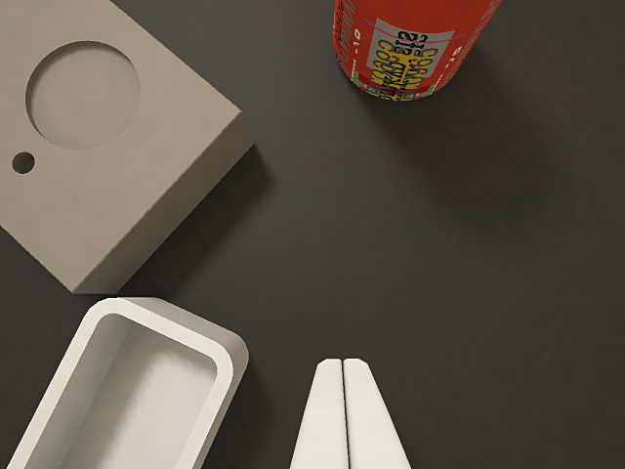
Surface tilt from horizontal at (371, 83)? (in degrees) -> Approximately 90°
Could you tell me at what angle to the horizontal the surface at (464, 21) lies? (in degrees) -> Approximately 90°
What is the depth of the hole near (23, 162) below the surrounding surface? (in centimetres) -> Approximately 0.8 cm
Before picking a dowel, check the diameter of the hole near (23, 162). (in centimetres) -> Approximately 0.9 cm
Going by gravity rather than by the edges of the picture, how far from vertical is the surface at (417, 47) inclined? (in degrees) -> Approximately 0°
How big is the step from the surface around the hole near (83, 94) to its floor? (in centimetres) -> Approximately 0.3 cm
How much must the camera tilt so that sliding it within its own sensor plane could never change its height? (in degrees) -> Approximately 8°
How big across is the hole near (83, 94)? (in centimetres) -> Approximately 4.7 cm
